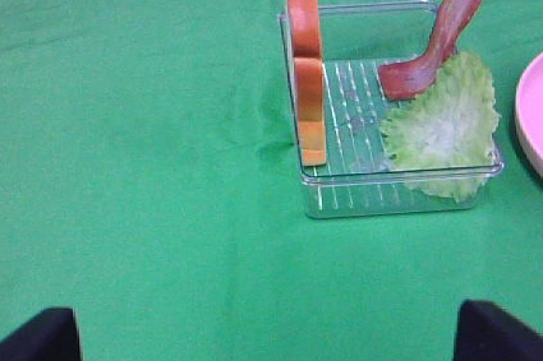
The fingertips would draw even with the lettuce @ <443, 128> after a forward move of 35.9 centimetres.
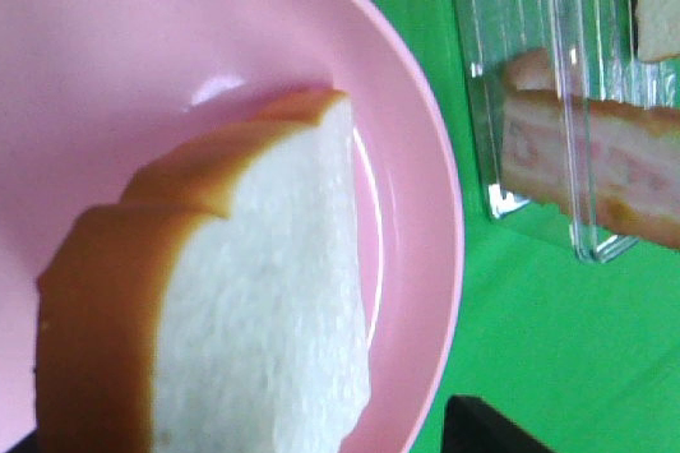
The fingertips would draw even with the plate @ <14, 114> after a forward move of 5.8 centimetres.
